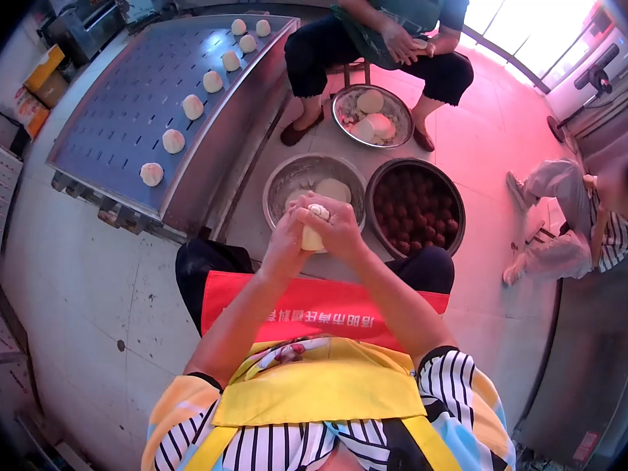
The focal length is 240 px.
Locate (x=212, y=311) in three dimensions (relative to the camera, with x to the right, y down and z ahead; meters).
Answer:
(-0.199, 0.147, 0.426)

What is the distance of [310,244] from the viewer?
1.185 feet

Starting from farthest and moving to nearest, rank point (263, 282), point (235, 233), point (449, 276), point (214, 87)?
1. point (235, 233)
2. point (214, 87)
3. point (449, 276)
4. point (263, 282)

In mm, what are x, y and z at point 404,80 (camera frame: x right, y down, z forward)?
(510, -894, 1106)

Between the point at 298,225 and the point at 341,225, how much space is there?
2.46 inches

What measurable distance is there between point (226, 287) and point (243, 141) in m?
0.52

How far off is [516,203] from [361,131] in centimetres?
107.7

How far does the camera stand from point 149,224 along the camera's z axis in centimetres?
68.5

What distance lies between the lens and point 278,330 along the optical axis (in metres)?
0.49

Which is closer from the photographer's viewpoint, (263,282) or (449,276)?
(263,282)

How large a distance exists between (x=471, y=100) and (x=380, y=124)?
3.075 feet

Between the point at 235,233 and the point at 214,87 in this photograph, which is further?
the point at 235,233

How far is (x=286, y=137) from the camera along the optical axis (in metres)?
0.96

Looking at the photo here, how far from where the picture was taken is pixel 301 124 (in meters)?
0.93

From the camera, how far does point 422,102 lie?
3.038 ft

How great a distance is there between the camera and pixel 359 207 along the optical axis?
0.88 meters

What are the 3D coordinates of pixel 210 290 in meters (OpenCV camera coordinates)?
(-0.204, 0.108, 0.436)

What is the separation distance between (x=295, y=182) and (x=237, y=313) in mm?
722

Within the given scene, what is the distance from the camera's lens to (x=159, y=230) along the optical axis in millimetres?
687

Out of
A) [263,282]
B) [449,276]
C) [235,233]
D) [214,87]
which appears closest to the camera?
[263,282]

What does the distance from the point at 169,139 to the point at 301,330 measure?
0.61 m

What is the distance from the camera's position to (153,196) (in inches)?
22.03
